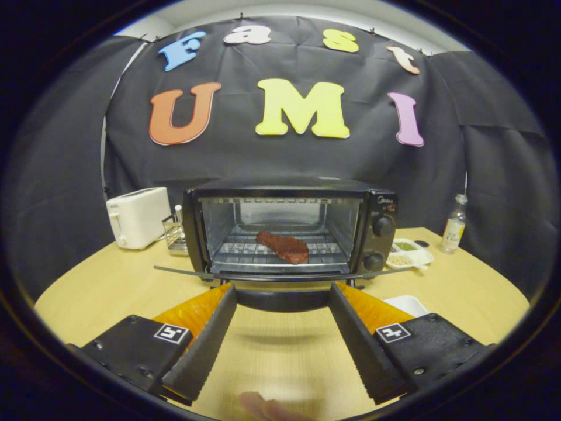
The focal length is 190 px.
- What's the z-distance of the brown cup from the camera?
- Not in view
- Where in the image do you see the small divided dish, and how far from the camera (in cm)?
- (410, 254), 39.1 cm
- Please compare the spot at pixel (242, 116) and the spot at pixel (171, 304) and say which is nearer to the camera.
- The spot at pixel (171, 304)
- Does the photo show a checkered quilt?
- Nope
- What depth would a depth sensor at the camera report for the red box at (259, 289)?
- Red box not visible
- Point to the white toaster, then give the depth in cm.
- (138, 216), 40.8 cm
